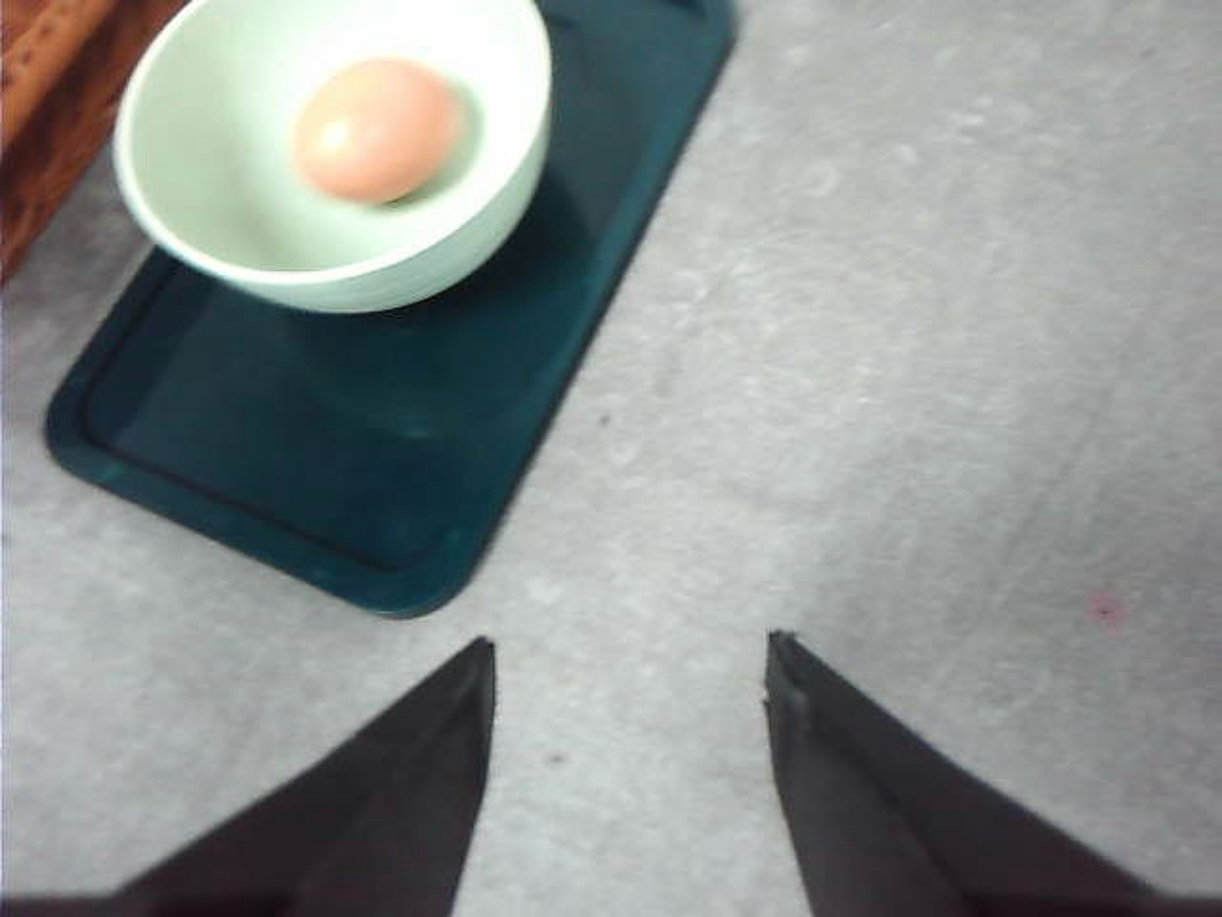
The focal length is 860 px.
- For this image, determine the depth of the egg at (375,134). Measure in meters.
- 0.280 meters.
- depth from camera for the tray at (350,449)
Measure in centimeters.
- 28.7 centimeters.
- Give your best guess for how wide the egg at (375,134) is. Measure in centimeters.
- 5.5 centimeters.
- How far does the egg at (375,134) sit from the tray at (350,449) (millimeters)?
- 103 millimeters.
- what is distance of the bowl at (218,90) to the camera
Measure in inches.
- 11.0 inches.
